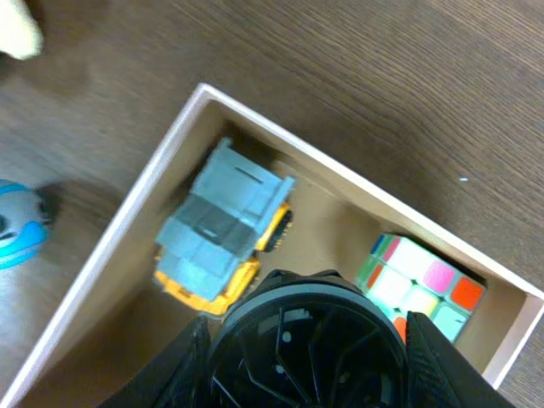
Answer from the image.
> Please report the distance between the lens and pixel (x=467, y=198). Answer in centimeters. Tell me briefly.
Its depth is about 26 cm.
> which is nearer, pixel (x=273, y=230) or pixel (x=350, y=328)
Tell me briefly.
Pixel (x=350, y=328) is nearer the lens.
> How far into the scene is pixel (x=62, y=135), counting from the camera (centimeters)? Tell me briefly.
About 29 cm.
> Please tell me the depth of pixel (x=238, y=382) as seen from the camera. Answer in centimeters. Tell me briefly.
Roughly 8 cm from the viewpoint.
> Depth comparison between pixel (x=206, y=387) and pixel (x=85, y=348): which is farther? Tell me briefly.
Pixel (x=85, y=348), it's more distant.
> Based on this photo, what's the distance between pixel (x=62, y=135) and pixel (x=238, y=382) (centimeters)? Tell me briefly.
That's roughly 27 cm.
